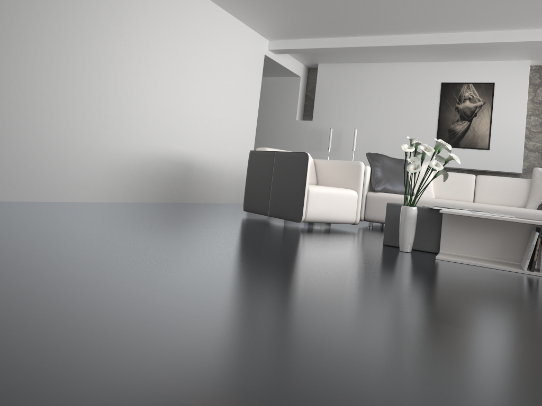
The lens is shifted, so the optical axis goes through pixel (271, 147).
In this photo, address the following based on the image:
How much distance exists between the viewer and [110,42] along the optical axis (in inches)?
172

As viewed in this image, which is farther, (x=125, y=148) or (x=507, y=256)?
(x=125, y=148)

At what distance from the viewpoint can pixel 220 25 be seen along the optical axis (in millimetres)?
5969

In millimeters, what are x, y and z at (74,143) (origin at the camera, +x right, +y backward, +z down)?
(-1728, -4095, -32)

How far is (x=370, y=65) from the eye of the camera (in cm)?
775

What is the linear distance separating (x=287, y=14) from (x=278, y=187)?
2.65 m

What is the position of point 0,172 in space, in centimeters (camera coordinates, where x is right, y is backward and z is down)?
(-204, -352, 19)

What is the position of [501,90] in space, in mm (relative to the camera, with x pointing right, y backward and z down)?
(3371, -6815, -827)

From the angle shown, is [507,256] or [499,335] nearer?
[499,335]

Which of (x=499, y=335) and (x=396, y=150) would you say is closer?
(x=499, y=335)

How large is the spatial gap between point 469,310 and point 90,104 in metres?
3.59

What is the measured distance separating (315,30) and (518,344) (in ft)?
18.2

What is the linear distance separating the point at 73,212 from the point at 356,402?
9.58 feet

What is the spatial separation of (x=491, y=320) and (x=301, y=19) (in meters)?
5.01

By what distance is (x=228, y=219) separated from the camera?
410cm

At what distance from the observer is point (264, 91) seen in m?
8.61

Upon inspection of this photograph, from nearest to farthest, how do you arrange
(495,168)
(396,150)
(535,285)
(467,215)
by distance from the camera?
(535,285), (467,215), (495,168), (396,150)

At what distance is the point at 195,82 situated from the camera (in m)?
5.58

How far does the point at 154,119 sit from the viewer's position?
4.99 metres

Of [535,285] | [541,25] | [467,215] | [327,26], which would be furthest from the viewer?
[327,26]

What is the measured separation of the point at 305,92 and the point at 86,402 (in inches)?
314

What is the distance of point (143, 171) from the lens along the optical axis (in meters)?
4.90

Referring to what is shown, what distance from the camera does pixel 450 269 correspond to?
263 cm
